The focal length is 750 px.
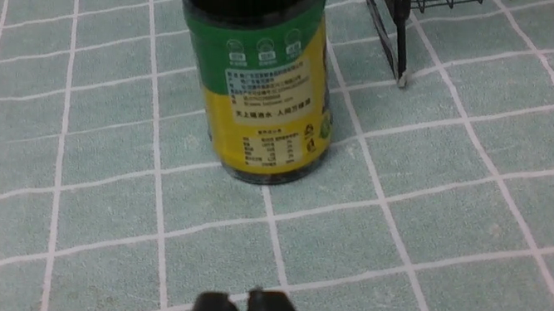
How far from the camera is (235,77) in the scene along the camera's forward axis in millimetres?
285

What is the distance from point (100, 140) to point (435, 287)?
17.2 centimetres

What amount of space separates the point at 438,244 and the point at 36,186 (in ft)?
0.585

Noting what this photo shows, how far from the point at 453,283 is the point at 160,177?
0.134 m

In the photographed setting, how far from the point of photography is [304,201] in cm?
31.4

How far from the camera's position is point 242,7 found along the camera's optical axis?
0.264m

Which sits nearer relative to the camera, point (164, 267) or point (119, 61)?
point (164, 267)

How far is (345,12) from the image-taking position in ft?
1.369

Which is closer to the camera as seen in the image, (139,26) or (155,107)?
(155,107)

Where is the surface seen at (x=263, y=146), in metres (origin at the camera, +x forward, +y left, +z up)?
(0.307, 0.005, 0.004)

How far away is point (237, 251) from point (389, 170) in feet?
0.249

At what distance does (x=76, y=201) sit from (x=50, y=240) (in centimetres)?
2.3

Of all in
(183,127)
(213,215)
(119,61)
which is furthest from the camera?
(119,61)

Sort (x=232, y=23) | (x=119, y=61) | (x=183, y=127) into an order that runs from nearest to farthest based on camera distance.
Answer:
1. (x=232, y=23)
2. (x=183, y=127)
3. (x=119, y=61)

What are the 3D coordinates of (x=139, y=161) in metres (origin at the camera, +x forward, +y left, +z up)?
(0.343, 0.064, -0.003)

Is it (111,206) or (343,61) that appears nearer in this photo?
(111,206)

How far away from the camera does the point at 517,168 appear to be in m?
0.318

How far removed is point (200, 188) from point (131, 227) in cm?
3.5

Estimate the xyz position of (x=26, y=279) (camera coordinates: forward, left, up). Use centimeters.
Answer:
(29.7, 10.1, -5.0)

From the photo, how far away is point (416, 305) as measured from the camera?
0.895 feet

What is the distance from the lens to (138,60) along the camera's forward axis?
1.325 feet

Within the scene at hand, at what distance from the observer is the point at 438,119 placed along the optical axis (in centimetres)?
34.5

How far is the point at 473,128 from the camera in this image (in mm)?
338
